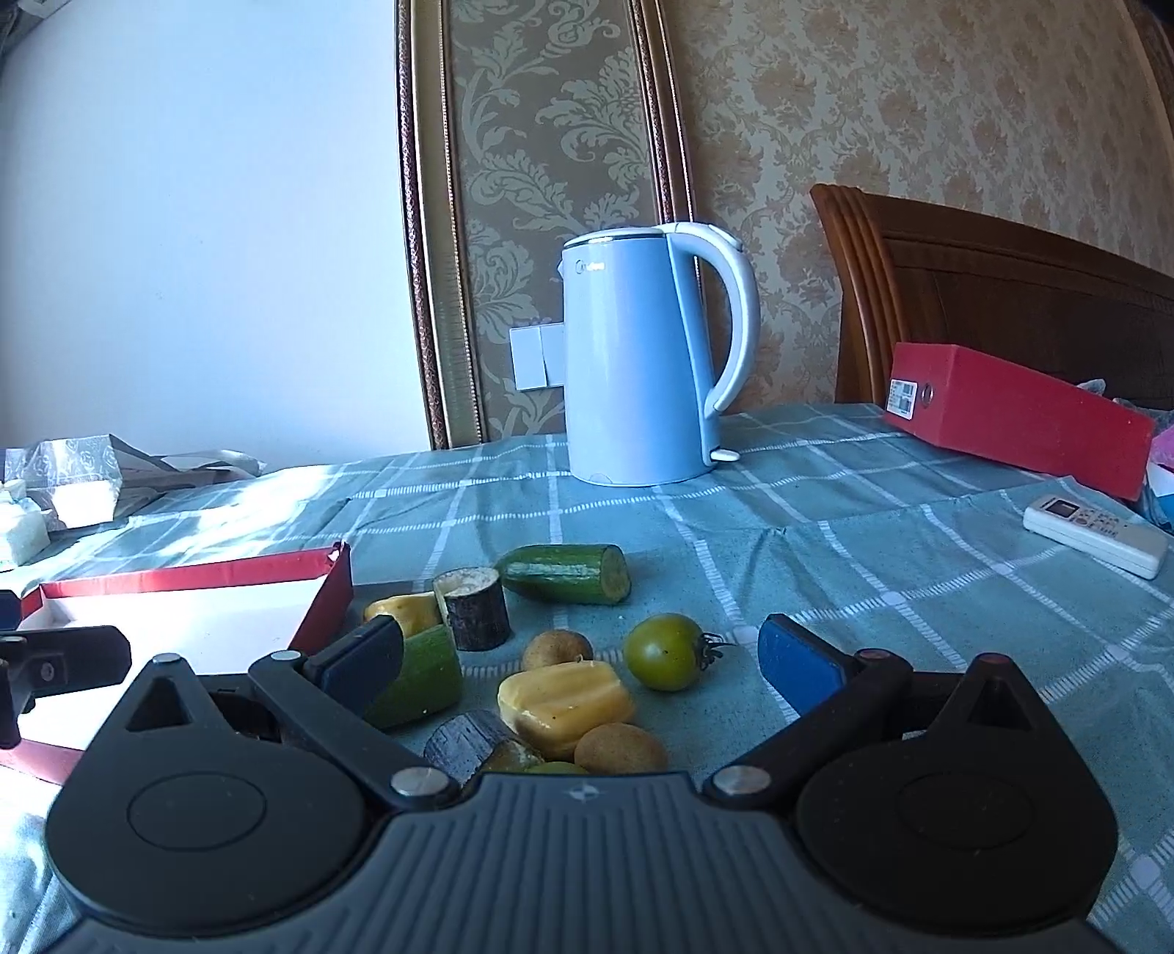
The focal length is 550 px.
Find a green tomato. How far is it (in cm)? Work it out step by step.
Position in the image: (670, 650)
Edges: (639, 680), (696, 622)
Apparent span = √((696 - 639)² + (680 - 622)²) = 81 px
True span ≈ 3.4 cm
Distance = focal length · true span / apparent span = 550 · 3.4 / 81 = 23.1 cm
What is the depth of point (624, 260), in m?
0.451
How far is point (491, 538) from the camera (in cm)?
41.1
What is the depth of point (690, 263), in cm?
45.8
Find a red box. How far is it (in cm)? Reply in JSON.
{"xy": [972, 402], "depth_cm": 40.3}
